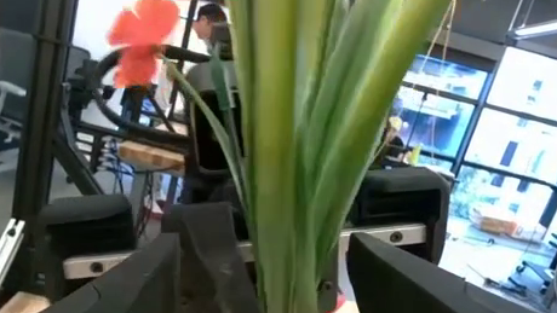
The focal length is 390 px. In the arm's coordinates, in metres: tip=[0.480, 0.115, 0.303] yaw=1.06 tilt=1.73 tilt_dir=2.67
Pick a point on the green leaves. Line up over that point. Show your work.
Green leaves: at (317, 154)
Where the gripper would land: (273, 252)
Gap right in the picture ~ 0.004 m
Gap up in the picture ~ -0.003 m
Picture right, in the arm's axes = (cos(yaw), sin(yaw)) = (cos(1.06), sin(1.06)) = (0.489, 0.872)
Picture up, in the arm's axes = (-sin(yaw), cos(yaw)) = (-0.872, 0.489)
Move = gap right * picture right + gap up * picture up = 0.004 * (0.489, 0.872) + (-0.003) * (-0.872, 0.489) = (0.005, 0.002) m
New position = tip + move = (0.480, 0.115) + (0.005, 0.002) = (0.485, 0.117) m
Distance to move = sqrt(0.005**2 + 0.002**2) = 0.005 m
Already lined up (within 0.02 m)? 0.005 < 0.02, so yes
